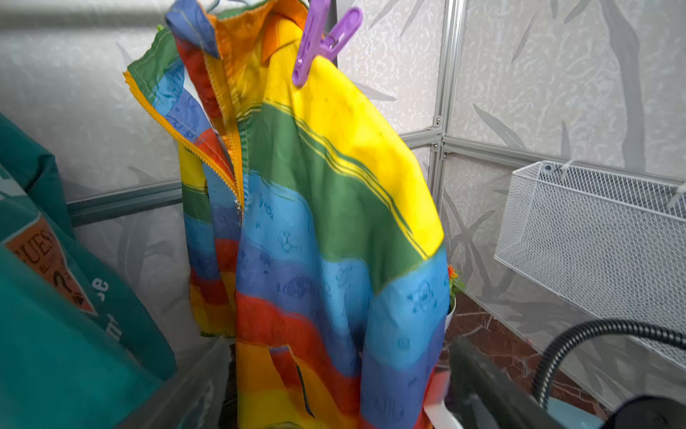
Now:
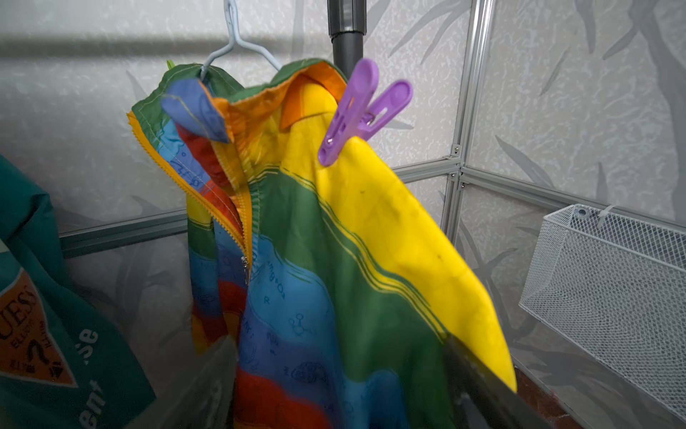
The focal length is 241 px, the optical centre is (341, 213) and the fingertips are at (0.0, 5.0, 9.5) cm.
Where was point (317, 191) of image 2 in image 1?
[293, 112]
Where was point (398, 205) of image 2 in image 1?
[351, 101]
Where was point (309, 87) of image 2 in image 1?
[283, 21]
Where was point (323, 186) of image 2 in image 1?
[298, 106]
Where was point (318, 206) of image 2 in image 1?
[295, 125]
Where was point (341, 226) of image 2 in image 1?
[312, 133]
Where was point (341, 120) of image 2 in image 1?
[306, 40]
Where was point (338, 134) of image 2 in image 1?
[305, 52]
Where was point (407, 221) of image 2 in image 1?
[357, 112]
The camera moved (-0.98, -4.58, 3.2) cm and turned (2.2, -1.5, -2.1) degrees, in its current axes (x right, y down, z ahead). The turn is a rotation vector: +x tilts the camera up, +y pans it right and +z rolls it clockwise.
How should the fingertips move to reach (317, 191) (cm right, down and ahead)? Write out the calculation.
Same point in image 1: (293, 112)
Lens distortion: small, but non-square pixels can throw off triangulation
Depth by eye ≈ 12.2 cm
Right of the camera = (x - centre x) · depth / focal length = (317 - 341) · 12.2 / 241 = -1.2 cm
Down from the camera = (y - centre y) · depth / focal length = (191 - 213) · 12.2 / 241 = -1.1 cm
From the fingertips = (right, down, depth) - fingertips = (-1.2, -1.1, 12.2) - (0.0, 5.0, 9.5) = (-1.2, -6.1, 2.7) cm
Would closing now pinch that exact spot? no
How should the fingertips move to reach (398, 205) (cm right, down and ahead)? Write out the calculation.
Same point in image 1: (351, 101)
Lens distortion: small, but non-square pixels can throw off triangulation
Depth by eye ≈ 10.0 cm
Right of the camera = (x - centre x) · depth / focal length = (398 - 341) · 10.0 / 241 = 2.4 cm
Down from the camera = (y - centre y) · depth / focal length = (205 - 213) · 10.0 / 241 = -0.3 cm
From the fingertips = (right, down, depth) - fingertips = (2.4, -0.3, 10.0) - (0.0, 5.0, 9.5) = (2.4, -5.3, 0.5) cm
Would closing now pinch that exact spot? no
